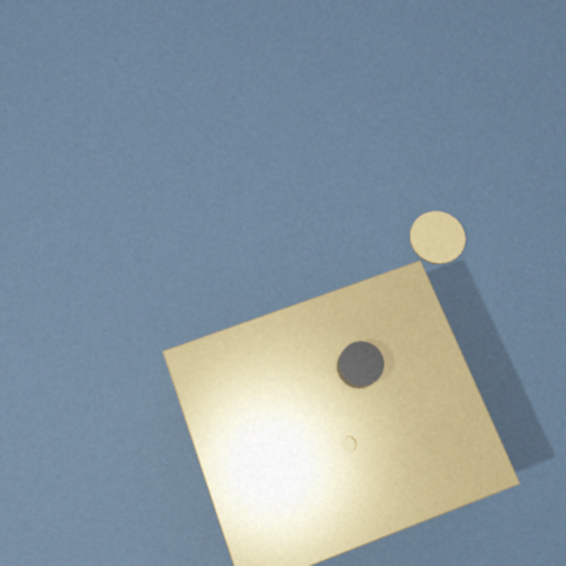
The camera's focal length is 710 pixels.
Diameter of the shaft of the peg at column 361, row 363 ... 1.6 centimetres
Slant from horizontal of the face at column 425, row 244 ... 0°
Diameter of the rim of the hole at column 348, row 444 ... 0.6 centimetres
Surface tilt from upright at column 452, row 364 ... 90°
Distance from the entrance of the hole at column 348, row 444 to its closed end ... 0.4 centimetres
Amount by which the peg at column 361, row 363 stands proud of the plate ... 0.8 centimetres
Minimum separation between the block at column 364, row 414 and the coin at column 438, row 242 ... 2.0 centimetres
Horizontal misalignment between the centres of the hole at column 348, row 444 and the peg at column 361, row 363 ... 2.9 centimetres
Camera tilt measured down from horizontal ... 74°
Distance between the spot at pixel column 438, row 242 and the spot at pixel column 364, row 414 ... 10.5 centimetres
